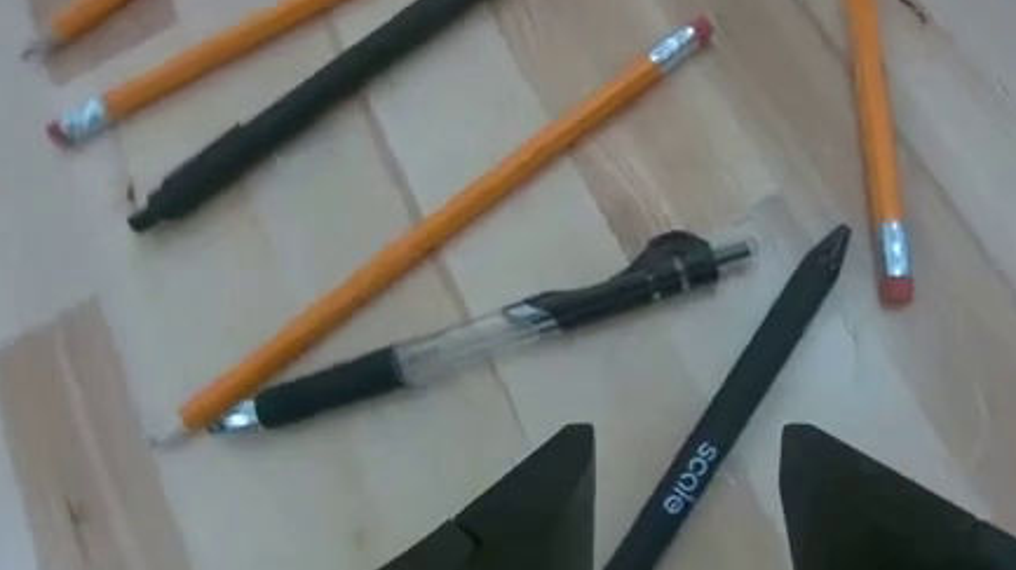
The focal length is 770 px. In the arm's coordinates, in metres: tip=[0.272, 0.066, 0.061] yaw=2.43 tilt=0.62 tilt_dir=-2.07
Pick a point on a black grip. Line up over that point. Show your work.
Black grip: pixel (357, 378)
Going straight down, the gripper lands at: (708, 473)
Error right in the image ≈ -0.087 m
Error up in the image ≈ 0.024 m
Image right, in the arm's axes = (cos(yaw), sin(yaw)) = (cos(2.43), sin(2.43)) = (-0.757, 0.653)
Image up, in the arm's axes = (-sin(yaw), cos(yaw)) = (-0.653, -0.757)
Move = error right × image right + error up × image up = -0.087 × (-0.757, 0.653) + 0.024 × (-0.653, -0.757) = (0.050, -0.075) m
Target = tip + move = (0.272, 0.066) + (0.050, -0.075) = (0.322, -0.009) m
Distance to move = √(0.050² + (-0.075)²) = 0.090 m
Lined up already (within 0.02 m)? 0.090 ≥ 0.02, so no
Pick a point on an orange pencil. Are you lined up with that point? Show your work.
Orange pencil: pixel (404, 254)
Going straight down, the gripper lands at: (708, 473)
Error right in the image ≈ -0.079 m
Error up in the image ≈ 0.058 m
Image right, in the arm's axes = (cos(yaw), sin(yaw)) = (cos(2.43), sin(2.43)) = (-0.757, 0.653)
Image up, in the arm's axes = (-sin(yaw), cos(yaw)) = (-0.653, -0.757)
Move = error right × image right + error up × image up = -0.079 × (-0.757, 0.653) + 0.058 × (-0.653, -0.757) = (0.022, -0.095) m
Target = tip + move = (0.272, 0.066) + (0.022, -0.095) = (0.294, -0.029) m
Distance to move = √(0.022² + (-0.095)²) = 0.098 m
Lined up (within 0.02 m)? 0.098 ≥ 0.02, so no
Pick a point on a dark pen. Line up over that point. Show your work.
Dark pen: pixel (674, 268)
Going straight down, the gripper lands at: (708, 473)
Error right in the image ≈ -0.007 m
Error up in the image ≈ 0.049 m
Image right, in the arm's axes = (cos(yaw), sin(yaw)) = (cos(2.43), sin(2.43)) = (-0.757, 0.653)
Image up, in the arm's axes = (-sin(yaw), cos(yaw)) = (-0.653, -0.757)
Move = error right × image right + error up × image up = -0.007 × (-0.757, 0.653) + 0.049 × (-0.653, -0.757) = (-0.027, -0.042) m
Target = tip + move = (0.272, 0.066) + (-0.027, -0.042) = (0.245, 0.024) m
Distance to move = √((-0.027)² + (-0.042)²) = 0.050 m
Lined up already (within 0.02 m)? 0.050 ≥ 0.02, so no
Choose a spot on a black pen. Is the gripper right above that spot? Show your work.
Black pen: pixel (210, 172)
Going straight down, the gripper lands at: (708, 473)
Error right in the image ≈ -0.138 m
Error up in the image ≈ 0.085 m
Image right, in the arm's axes = (cos(yaw), sin(yaw)) = (cos(2.43), sin(2.43)) = (-0.757, 0.653)
Image up, in the arm's axes = (-sin(yaw), cos(yaw)) = (-0.653, -0.757)
Move = error right × image right + error up × image up = -0.138 × (-0.757, 0.653) + 0.085 × (-0.653, -0.757) = (0.049, -0.154) m
Target = tip + move = (0.272, 0.066) + (0.049, -0.154) = (0.321, -0.088) m
Distance to move = √(0.049² + (-0.154)²) = 0.162 m
Lined up (within 0.02 m)? 0.162 ≥ 0.02, so no
